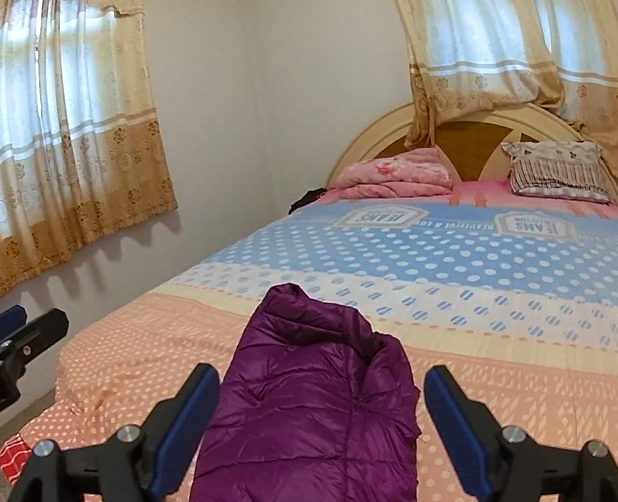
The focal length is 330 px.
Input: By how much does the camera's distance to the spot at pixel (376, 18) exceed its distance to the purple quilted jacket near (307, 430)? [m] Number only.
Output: 1.39
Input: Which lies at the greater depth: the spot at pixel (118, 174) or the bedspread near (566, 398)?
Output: spot at pixel (118, 174)
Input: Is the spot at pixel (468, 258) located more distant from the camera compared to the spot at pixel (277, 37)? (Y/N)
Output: N
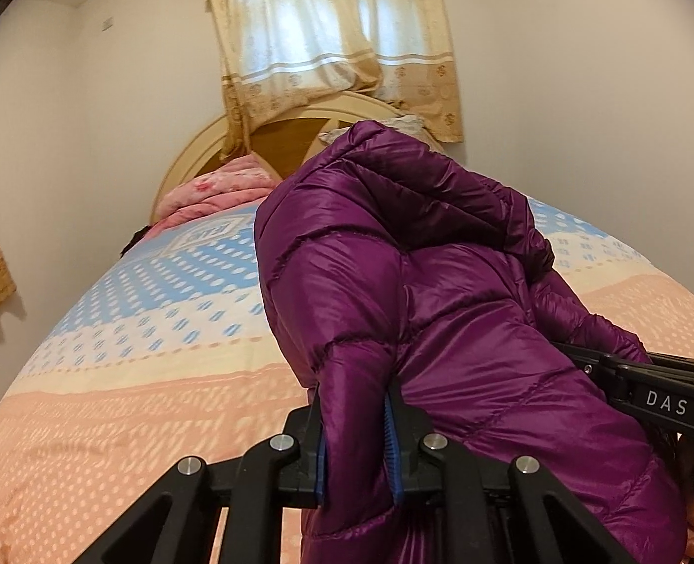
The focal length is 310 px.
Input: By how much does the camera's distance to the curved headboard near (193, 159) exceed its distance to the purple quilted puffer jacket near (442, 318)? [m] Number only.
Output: 1.46
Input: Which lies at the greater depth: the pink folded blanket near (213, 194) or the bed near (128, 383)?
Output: pink folded blanket
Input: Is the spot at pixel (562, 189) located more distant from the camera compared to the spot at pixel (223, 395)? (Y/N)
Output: Y
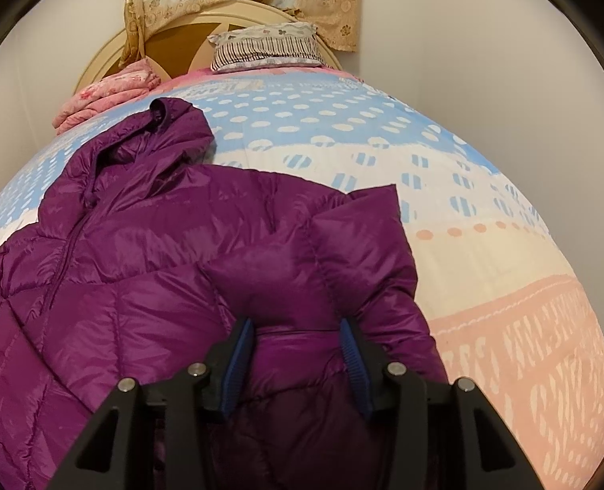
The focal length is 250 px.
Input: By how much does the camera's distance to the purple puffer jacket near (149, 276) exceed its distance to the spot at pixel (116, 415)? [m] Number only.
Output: 0.07
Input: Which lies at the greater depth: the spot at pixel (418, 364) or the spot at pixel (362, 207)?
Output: spot at pixel (362, 207)
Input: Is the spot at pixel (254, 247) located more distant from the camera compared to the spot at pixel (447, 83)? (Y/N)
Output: N
